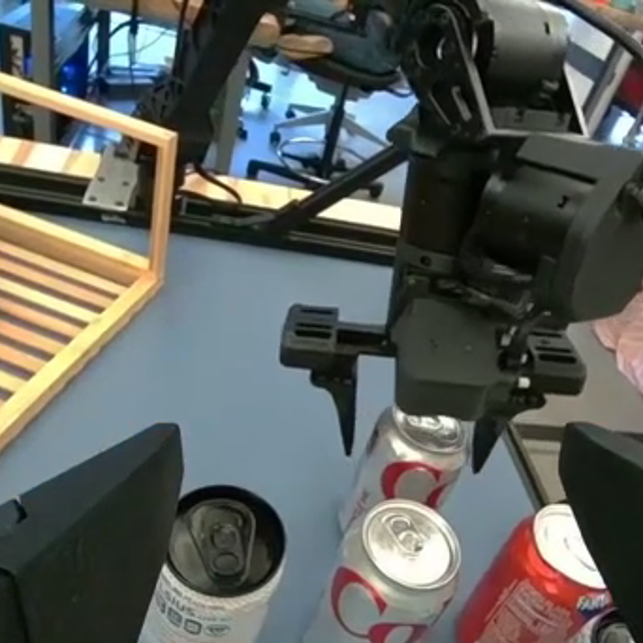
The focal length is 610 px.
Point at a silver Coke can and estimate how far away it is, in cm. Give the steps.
Location: (412, 461)
Opposite edges: (360, 460), (448, 493)
Size in the image = sqrt((448 - 360)^2 + (493 - 460)^2) = 94 px
Physical size ≈ 6.2 cm
Distance from the camera = focal length * physical size / size in the image = 610 * 6.2 / 94 = 40.2 cm
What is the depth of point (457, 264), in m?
0.313
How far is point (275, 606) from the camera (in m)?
0.420
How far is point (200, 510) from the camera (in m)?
0.278
